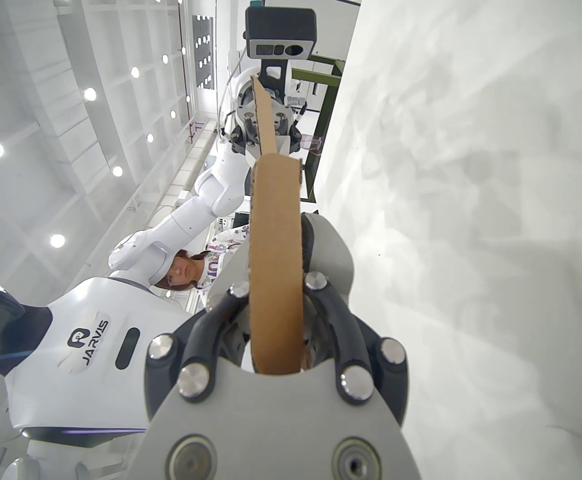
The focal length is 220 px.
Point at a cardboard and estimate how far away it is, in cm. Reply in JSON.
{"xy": [275, 267], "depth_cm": 8.3}
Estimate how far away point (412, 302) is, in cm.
24.5
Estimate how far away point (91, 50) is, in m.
3.406
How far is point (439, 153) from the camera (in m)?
0.216
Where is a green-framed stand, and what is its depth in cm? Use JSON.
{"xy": [332, 80], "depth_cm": 75.6}
